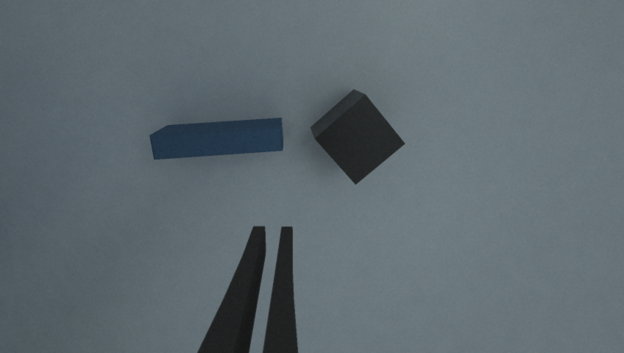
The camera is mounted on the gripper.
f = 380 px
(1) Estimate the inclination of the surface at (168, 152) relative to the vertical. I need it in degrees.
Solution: 90
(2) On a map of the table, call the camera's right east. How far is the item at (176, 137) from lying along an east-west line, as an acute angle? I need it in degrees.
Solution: 3
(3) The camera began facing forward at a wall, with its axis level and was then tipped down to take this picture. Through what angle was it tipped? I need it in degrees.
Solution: 72
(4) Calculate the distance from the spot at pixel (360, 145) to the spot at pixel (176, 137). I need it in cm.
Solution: 7.8
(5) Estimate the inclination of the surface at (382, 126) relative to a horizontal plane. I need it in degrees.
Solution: 0
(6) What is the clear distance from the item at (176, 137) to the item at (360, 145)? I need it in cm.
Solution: 1.4
